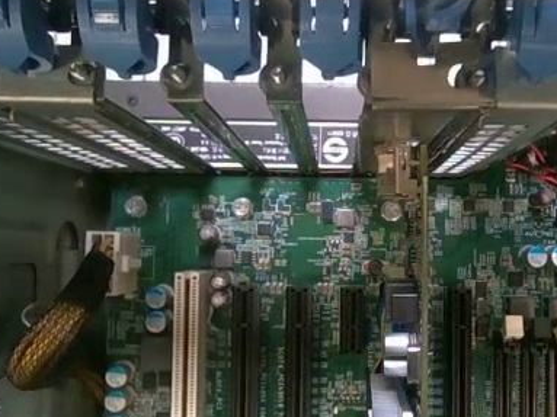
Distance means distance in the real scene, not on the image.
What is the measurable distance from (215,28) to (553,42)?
63 mm

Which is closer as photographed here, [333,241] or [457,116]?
[457,116]

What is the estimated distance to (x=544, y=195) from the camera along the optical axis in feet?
0.705

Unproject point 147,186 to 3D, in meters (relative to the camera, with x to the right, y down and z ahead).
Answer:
(-0.051, -0.009, 0.236)

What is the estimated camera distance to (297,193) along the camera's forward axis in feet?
0.754

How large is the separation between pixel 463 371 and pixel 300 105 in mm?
140

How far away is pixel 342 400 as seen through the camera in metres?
0.220

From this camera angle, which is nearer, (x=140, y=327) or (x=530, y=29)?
(x=530, y=29)

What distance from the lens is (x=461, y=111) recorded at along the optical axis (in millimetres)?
119

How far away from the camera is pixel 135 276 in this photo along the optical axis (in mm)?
227

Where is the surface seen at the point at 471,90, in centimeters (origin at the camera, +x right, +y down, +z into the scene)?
(4.0, -2.5, 11.5)

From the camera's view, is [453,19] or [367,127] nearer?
[453,19]

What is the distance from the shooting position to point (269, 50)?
118 millimetres

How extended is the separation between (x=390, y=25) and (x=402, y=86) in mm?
12

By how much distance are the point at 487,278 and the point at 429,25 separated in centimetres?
13.7

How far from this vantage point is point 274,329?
0.225 meters

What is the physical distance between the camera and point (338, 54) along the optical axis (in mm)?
109

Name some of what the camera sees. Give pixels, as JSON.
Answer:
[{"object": "gpu", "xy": [394, 363]}]
